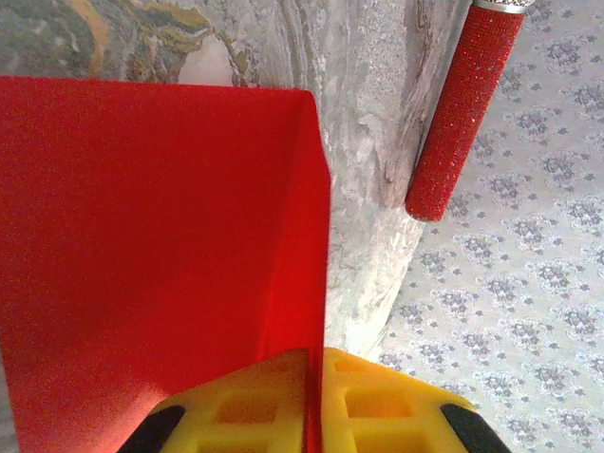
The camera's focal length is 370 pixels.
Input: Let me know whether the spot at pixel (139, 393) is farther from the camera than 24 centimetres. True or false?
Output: False
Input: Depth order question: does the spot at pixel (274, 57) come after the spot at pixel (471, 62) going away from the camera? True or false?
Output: False
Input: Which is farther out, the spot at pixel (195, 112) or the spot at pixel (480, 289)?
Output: The spot at pixel (480, 289)
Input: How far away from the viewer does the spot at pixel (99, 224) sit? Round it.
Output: ~8 centimetres
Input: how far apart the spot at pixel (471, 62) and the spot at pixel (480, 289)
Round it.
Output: ~52 centimetres
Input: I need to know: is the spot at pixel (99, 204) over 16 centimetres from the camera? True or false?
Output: False
